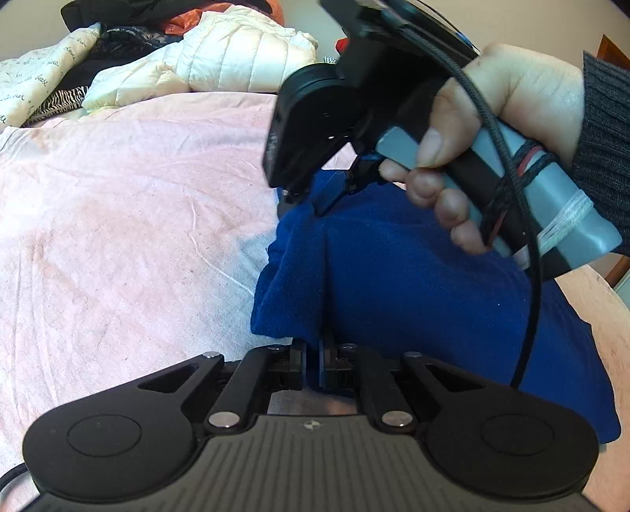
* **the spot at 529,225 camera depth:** 3 inches.
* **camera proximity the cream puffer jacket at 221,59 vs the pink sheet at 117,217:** The pink sheet.
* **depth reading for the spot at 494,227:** 4 inches.
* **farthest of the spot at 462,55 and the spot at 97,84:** The spot at 97,84.
